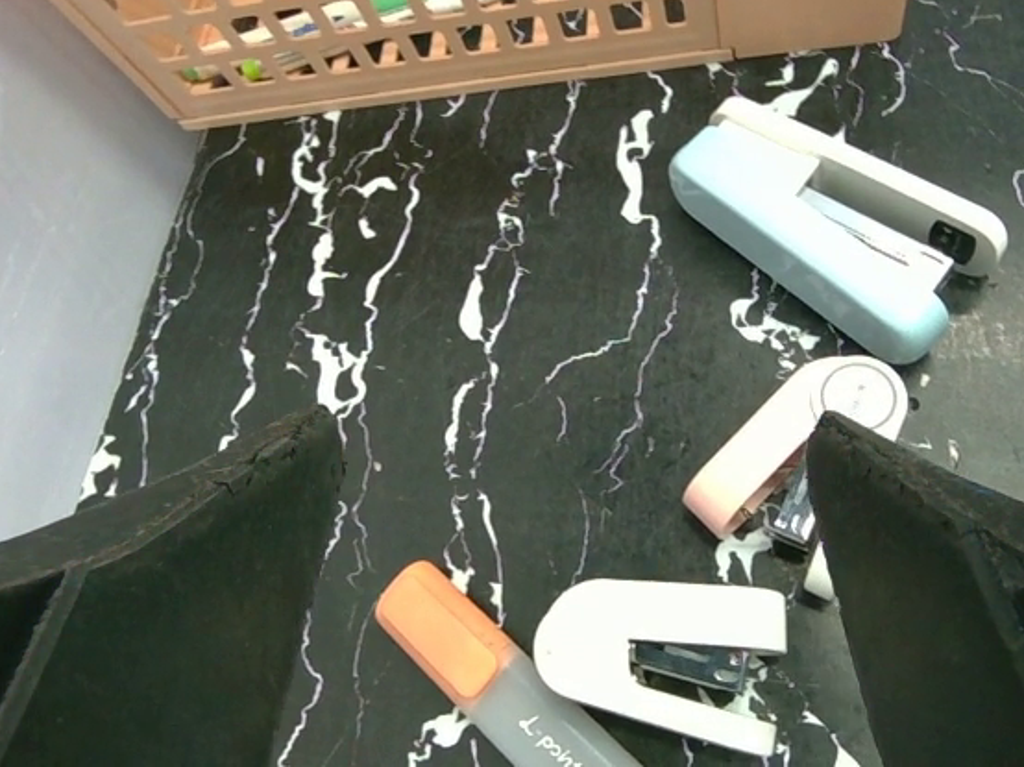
**If you cropped rows off the top of the photo one at a time, which of the blue stapler at x=832, y=222 or the white stapler at x=666, y=657 would disappear first?**
the blue stapler

**In standard image coordinates, where y grows downward, which of the pink stapler at x=786, y=444 or the white stapler at x=666, y=657 has the smaller y value?**
the pink stapler

**In standard image coordinates, where y grows downward, which of the pink stapler at x=786, y=444 or the blue stapler at x=832, y=222 has the larger y value?**
the pink stapler

